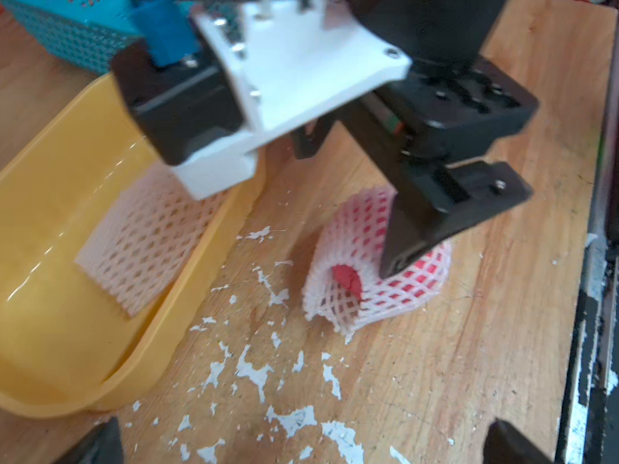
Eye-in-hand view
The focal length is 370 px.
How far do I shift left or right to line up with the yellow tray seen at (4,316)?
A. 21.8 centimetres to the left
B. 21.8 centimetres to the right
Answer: A
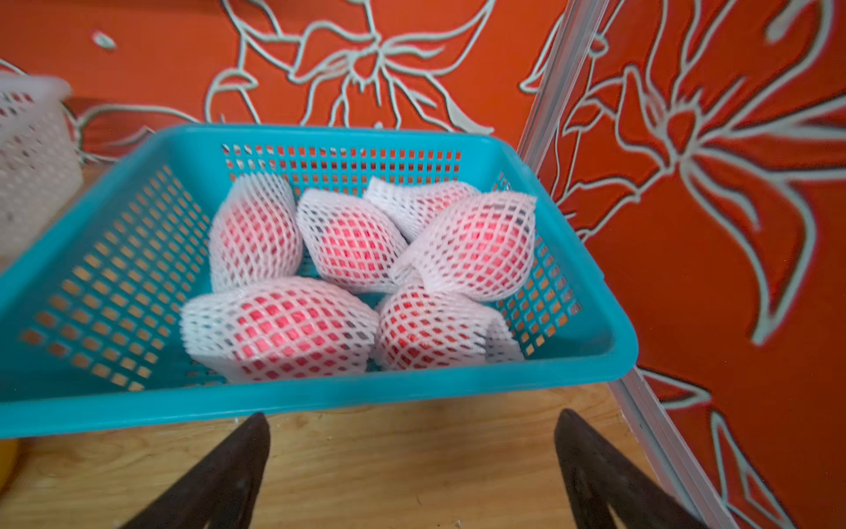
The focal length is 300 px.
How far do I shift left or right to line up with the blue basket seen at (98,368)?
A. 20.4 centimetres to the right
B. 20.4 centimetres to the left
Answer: B
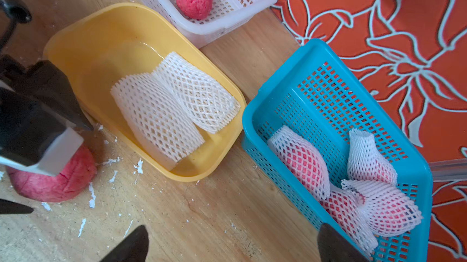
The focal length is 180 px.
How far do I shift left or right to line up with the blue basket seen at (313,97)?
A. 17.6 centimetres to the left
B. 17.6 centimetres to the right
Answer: B
